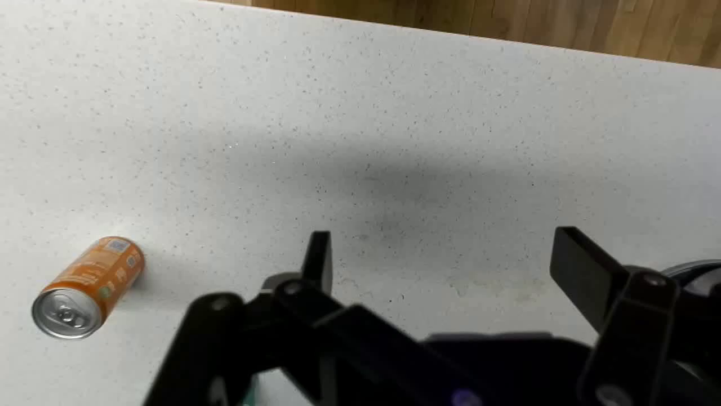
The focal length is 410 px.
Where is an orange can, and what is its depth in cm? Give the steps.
Location: (89, 287)
Opposite edges: (68, 266), (111, 311)
Span in pixels = √((111 - 68)² + (311 - 266)²) = 62 px
True span ≈ 5.7 cm
Distance from the camera = focal length × true span / span in pixels = 410 × 5.7 / 62 = 37.7 cm
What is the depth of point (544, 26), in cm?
153.0
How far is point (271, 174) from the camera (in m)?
0.444
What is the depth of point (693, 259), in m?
0.565
